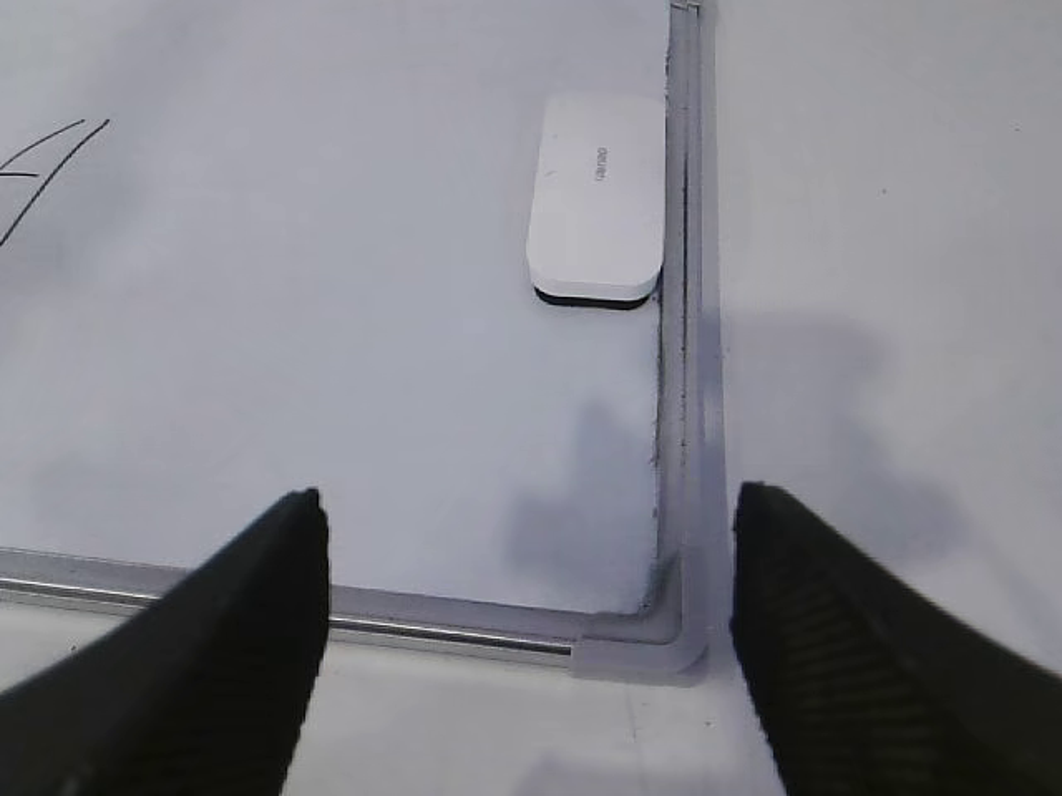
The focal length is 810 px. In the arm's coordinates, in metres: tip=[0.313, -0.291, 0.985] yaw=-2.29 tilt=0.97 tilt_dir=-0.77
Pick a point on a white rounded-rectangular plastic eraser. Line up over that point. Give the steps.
White rounded-rectangular plastic eraser: pixel (594, 236)
Going straight down, the gripper lands at: (479, 727)
Gap right in the image: about 0.048 m
Gap up in the image: about 0.204 m
Image right, in the arm's axes = (cos(yaw), sin(yaw)) = (cos(-2.29), sin(-2.29)) = (-0.659, -0.752)
Image up, in the arm's axes = (-sin(yaw), cos(yaw)) = (0.752, -0.659)
Move = gap right * image right + gap up * image up = 0.048 * (-0.659, -0.752) + 0.204 * (0.752, -0.659) = (0.122, -0.171) m
Goal = tip + move = (0.313, -0.291) + (0.122, -0.171) = (0.435, -0.462) m
Length of the move = sqrt(0.122^2 + (-0.171)^2) = 0.210 m
Lined up before the move (within 0.02 m)? 0.210 >= 0.02, so no
